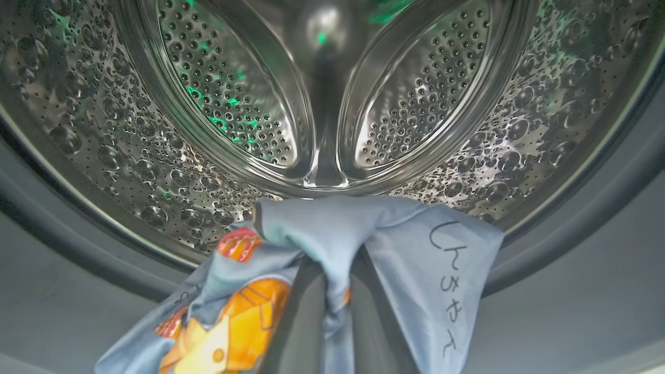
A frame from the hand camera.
<question>More than 30cm between the camera and pixel column 607, row 197?
a) No
b) Yes</question>
<answer>a</answer>
